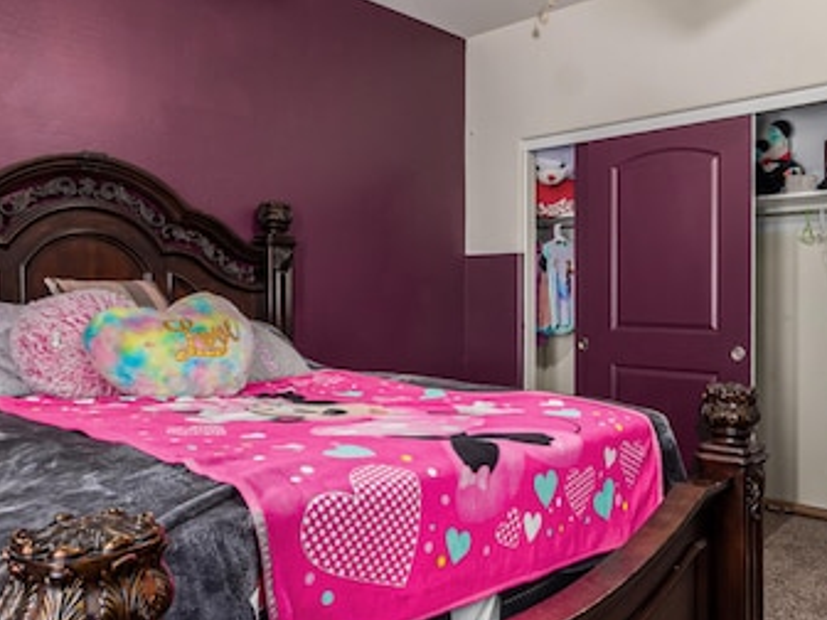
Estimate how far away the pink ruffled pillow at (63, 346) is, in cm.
207.2
